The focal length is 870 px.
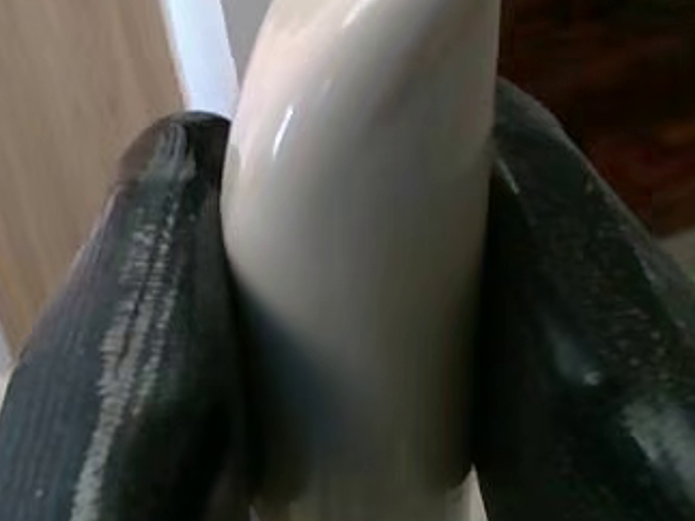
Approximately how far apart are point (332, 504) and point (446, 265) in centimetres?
2.5

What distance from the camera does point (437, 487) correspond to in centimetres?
8.0

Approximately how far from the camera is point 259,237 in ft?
0.210

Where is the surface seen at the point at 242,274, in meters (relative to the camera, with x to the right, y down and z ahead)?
(-0.008, 0.001, 0.067)

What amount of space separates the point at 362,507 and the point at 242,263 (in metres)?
0.025

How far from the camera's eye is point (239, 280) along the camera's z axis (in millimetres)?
67

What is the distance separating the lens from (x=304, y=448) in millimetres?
73

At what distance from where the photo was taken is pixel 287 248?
6.3 cm

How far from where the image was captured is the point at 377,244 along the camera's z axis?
0.205 feet

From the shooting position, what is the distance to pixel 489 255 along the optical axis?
6.9cm

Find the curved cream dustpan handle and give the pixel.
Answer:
(409, 54)

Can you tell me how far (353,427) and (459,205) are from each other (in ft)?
0.067

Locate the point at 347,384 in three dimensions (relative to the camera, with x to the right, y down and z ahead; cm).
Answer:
(0.0, 0.9, 6.9)

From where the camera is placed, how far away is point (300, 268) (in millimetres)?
64
